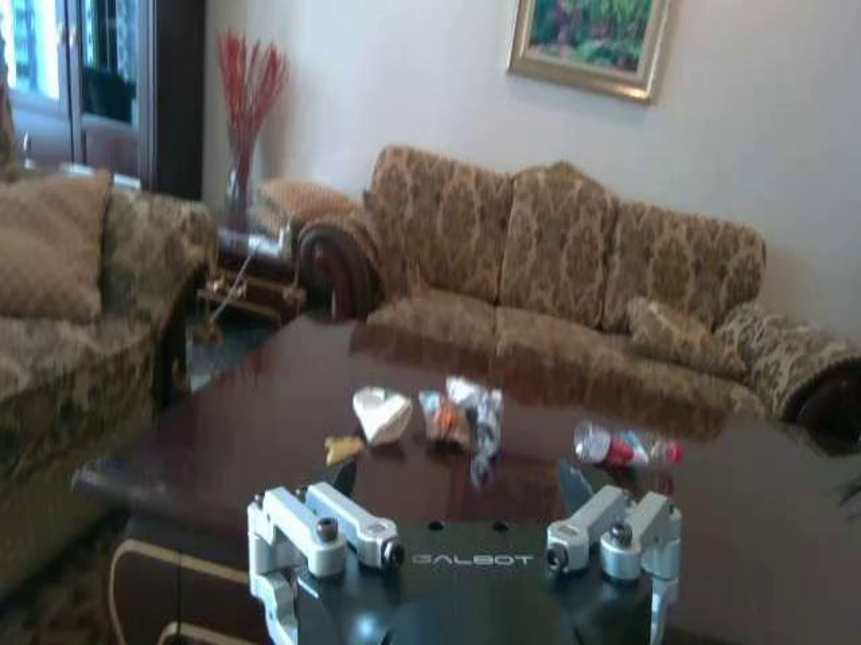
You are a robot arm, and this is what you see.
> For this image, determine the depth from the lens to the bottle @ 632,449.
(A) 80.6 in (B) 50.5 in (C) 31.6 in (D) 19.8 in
C
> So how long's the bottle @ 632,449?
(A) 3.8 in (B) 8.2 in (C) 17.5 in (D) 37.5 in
B
